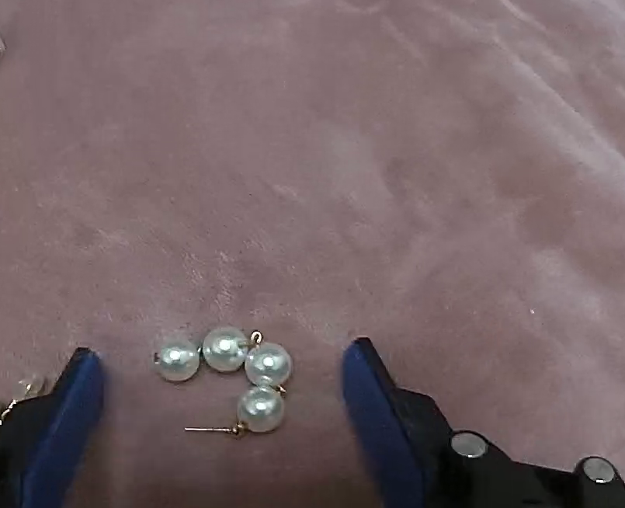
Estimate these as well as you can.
| far object pixel [22, 198] vs pixel [238, 22] | pixel [238, 22] |
| pixel [159, 113] range from camera | 5.8 in |
| pixel [251, 331] range from camera | 4.7 in |
| pixel [251, 331] distance from pixel [49, 17] | 6.8 in |
| pixel [60, 155] z-depth | 5.4 in |
| pixel [49, 17] depth (from camera) | 6.9 in |
| lens-to-pixel [470, 15] distance | 7.7 in |
